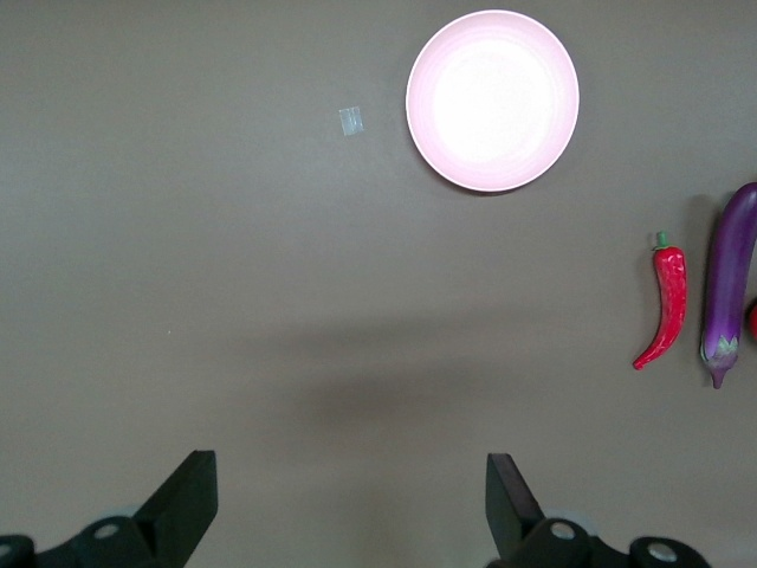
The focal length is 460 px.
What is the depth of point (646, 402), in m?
0.597
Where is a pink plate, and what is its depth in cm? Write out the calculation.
Location: (492, 85)
Endpoints: (429, 163), (555, 38)
Apparent size = sqrt((555 - 429)^2 + (163 - 38)^2) = 177 px
Physical size: about 19.5 cm
Depth = focal length * physical size / apparent size = 460 * 19.5 / 177 = 50.7 cm
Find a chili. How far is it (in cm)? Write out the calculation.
Location: (668, 257)
Endpoints: (655, 357), (676, 248)
Apparent size = sqrt((676 - 655)^2 + (357 - 248)^2) = 111 px
Physical size: about 13.8 cm
Depth = focal length * physical size / apparent size = 460 * 13.8 / 111 = 57.2 cm
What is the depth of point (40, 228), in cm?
56.3
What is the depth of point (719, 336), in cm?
55.5
